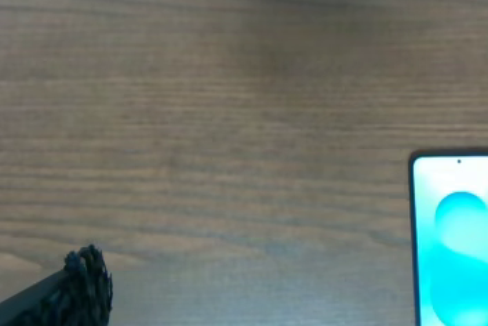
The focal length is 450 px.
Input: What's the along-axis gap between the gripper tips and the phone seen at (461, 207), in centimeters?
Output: around 20.5 cm
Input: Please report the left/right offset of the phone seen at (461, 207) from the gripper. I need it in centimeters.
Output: right: 11.8 cm
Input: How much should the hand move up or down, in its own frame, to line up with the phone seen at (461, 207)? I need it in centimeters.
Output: down: 12.5 cm
